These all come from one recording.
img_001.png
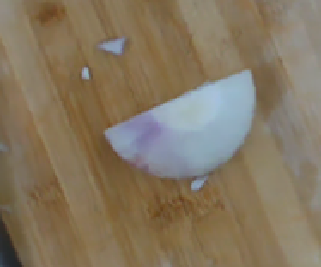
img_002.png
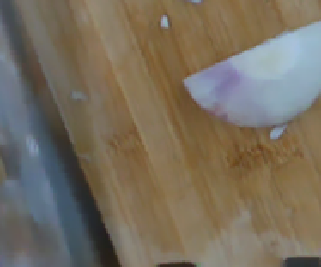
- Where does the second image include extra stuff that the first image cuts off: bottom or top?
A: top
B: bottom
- B
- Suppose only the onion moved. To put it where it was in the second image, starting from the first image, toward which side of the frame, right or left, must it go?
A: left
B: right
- B
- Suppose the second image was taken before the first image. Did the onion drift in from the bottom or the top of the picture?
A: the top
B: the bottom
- A
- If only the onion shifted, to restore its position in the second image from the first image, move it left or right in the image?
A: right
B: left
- A
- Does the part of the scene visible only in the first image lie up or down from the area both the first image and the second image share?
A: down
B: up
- B
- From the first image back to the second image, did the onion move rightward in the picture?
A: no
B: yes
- B
